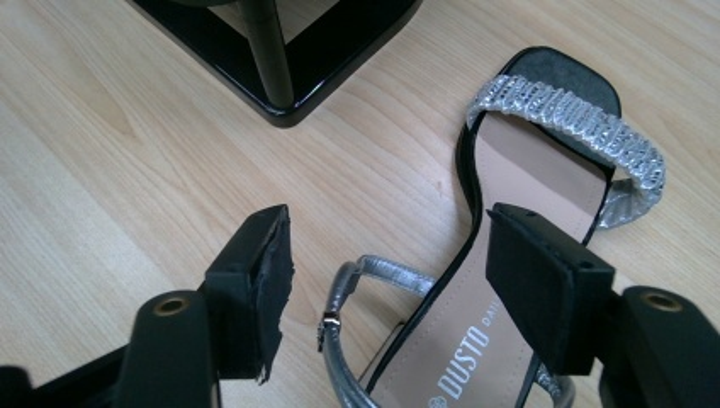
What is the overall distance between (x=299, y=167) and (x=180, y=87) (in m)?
0.09

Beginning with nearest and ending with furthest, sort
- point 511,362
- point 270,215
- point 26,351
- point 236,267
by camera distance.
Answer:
point 236,267 < point 270,215 < point 511,362 < point 26,351

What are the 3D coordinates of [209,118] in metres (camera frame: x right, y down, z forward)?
(-0.090, -0.052, 0.223)

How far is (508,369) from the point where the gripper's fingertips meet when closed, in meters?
0.08

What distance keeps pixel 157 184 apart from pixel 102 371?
0.555ft

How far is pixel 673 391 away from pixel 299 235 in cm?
17.0

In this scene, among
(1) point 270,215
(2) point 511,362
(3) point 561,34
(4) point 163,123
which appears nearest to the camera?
(1) point 270,215

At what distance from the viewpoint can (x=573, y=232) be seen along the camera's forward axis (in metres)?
0.19

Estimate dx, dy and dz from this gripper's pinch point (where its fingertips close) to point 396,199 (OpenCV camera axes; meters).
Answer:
(0.012, -0.009, 0.097)

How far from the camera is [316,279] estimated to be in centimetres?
19.3

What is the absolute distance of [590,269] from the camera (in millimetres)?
66

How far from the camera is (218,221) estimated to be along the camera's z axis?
20.2 cm

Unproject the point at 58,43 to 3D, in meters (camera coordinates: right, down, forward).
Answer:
(-0.195, -0.104, 0.237)

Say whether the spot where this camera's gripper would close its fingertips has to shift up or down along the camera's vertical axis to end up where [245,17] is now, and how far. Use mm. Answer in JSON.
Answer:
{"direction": "up", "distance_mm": 85}

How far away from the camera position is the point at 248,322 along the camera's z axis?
0.07 meters

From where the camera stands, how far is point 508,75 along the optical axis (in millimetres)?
218

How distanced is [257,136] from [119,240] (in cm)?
9.3

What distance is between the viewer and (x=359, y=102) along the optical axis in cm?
22.9

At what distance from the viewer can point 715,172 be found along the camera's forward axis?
219 mm

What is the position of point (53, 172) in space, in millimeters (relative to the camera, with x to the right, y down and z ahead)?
(-174, -18, 209)

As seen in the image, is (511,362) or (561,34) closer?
(511,362)

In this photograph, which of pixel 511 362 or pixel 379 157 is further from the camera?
pixel 379 157

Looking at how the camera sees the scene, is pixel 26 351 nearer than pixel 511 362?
No

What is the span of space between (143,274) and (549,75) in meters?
0.25

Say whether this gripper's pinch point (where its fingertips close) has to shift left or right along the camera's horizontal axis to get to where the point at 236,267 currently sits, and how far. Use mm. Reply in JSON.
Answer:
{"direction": "left", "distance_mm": 32}

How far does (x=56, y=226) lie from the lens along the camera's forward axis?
0.20 metres

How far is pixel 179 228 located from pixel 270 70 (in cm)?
9.8
